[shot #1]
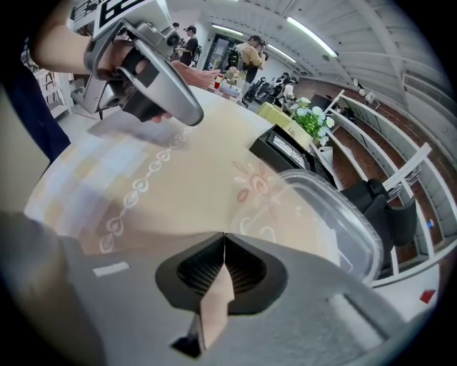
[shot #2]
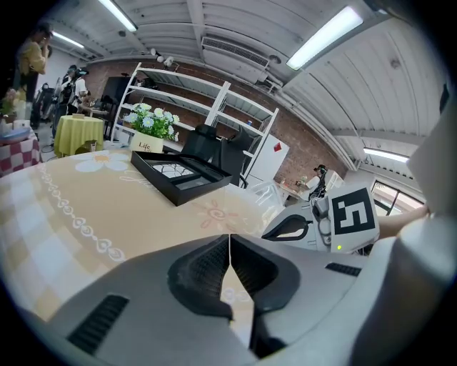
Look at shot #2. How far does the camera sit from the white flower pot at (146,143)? Roughly 31.1cm.
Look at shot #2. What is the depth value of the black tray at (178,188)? It's about 18.9cm away.
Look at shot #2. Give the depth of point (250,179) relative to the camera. That's 205.6cm.
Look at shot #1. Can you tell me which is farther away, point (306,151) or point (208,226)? Point (306,151) is further.
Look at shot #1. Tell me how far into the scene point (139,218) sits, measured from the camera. Depth: 8.7cm.
